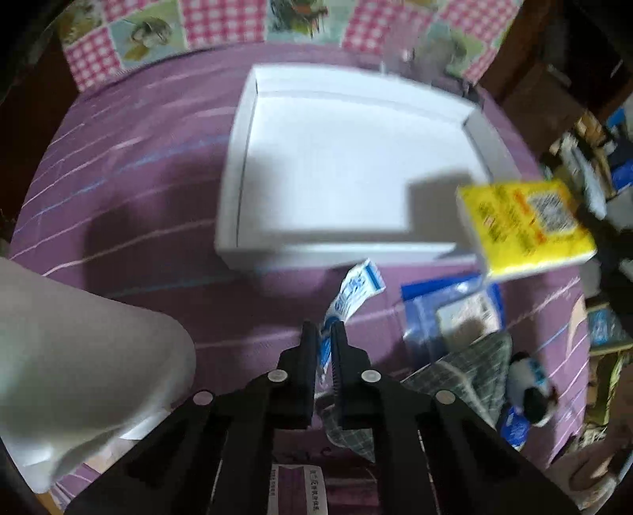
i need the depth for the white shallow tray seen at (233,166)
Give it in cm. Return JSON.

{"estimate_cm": 14.1}

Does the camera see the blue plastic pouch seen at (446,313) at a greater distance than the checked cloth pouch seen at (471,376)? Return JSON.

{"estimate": true}

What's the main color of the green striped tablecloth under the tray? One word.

Purple

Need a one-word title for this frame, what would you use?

Tabletop

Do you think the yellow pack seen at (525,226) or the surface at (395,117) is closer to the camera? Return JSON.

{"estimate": "yellow pack seen at (525,226)"}

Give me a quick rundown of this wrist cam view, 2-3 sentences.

A black two-finger gripper reaches over a round table with a striped purple cloth, with a blue and white wrapper at its fingertips. An empty white tray sits beyond it, with a yellow pack, a blue plastic pouch and a dark checked cloth item to the right. More clutter is visible off the table on the right side.

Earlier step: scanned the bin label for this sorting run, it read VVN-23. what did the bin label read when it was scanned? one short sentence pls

The bin label read VVN-23.

